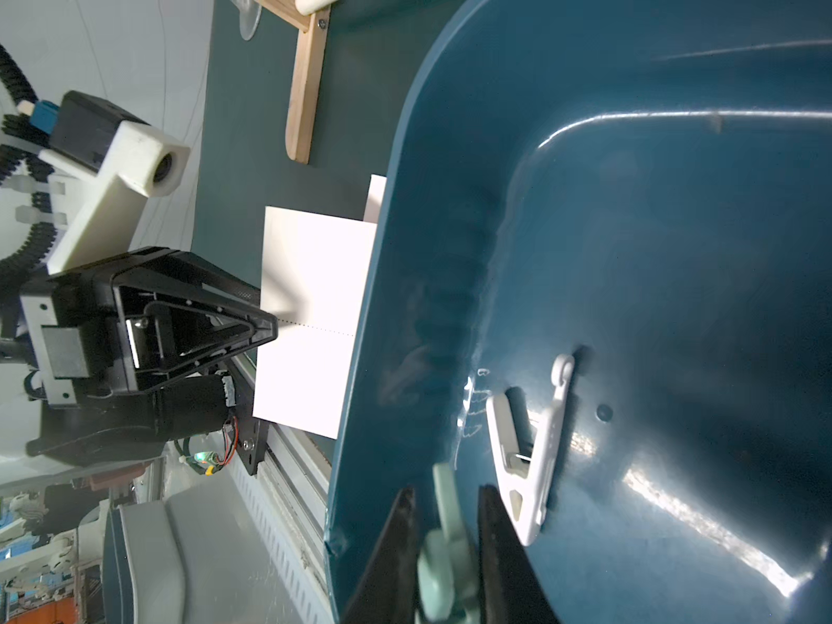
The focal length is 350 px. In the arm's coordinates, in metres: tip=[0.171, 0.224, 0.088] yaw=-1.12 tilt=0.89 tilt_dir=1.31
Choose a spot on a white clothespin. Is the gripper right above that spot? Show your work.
White clothespin: pixel (524, 478)
Going straight down, the gripper lands at: (448, 508)
Error right in the picture ~ -0.015 m, after correcting for the viewing angle (in raw pixels, the point is right of the landing spot)
Error up in the picture ~ -0.014 m, after correcting for the viewing angle (in raw pixels, the point is above the landing spot)
Picture right, in the arm's axes = (cos(yaw), sin(yaw)) = (cos(-1.12), sin(-1.12)) = (0.436, -0.900)
Picture up, in the arm's axes = (-sin(yaw), cos(yaw)) = (0.900, 0.436)
Move = error right * picture right + error up * picture up = -0.015 * (0.436, -0.900) + (-0.014) * (0.900, 0.436) = (-0.019, 0.007) m
Goal = tip + move = (0.171, 0.224) + (-0.019, 0.007) = (0.152, 0.231) m
Length of the move = sqrt((-0.019)**2 + 0.007**2) = 0.02025 m
Lined up (within 0.02 m)? 0.02025 >= 0.02, so no
